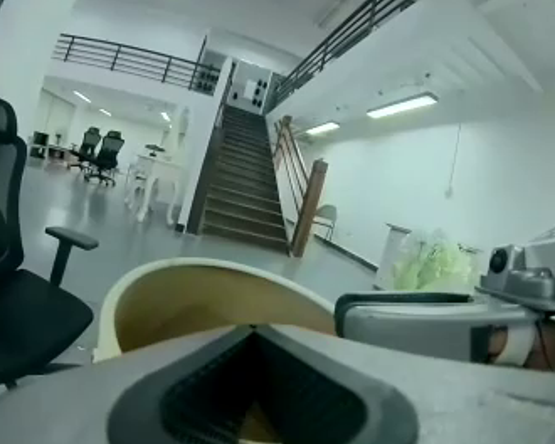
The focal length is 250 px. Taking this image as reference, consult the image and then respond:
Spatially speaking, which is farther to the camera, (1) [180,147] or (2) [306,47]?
(2) [306,47]

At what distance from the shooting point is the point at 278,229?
11.087ft

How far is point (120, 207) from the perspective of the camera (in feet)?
9.435

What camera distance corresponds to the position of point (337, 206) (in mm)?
4311

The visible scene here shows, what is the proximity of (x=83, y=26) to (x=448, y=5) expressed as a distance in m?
6.718

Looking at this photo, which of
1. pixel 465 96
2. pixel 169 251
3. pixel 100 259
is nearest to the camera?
pixel 100 259

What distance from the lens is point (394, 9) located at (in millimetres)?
2143

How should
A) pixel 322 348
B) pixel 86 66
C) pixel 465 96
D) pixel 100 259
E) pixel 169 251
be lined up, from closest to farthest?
pixel 322 348, pixel 100 259, pixel 169 251, pixel 465 96, pixel 86 66

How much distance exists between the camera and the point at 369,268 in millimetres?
3494

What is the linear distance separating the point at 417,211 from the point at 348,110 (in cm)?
203.4

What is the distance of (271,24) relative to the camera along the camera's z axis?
15.579 ft

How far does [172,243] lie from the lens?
2.334 metres

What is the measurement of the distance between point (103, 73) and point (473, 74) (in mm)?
6645

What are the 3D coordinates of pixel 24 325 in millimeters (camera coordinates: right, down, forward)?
(-752, 339, 530)

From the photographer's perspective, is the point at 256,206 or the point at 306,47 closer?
the point at 256,206

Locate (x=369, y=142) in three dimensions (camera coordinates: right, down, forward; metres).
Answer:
(1.493, -1.262, 3.887)

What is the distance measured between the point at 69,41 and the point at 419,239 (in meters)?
7.113

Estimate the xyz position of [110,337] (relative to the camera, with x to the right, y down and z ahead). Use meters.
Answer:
(-0.074, 0.054, 0.096)

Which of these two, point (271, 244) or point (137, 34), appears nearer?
point (271, 244)

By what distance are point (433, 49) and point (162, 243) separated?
10.596 feet

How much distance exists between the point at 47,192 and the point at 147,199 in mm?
1380

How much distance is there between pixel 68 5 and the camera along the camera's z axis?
696 mm

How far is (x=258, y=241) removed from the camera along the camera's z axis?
3.150 meters
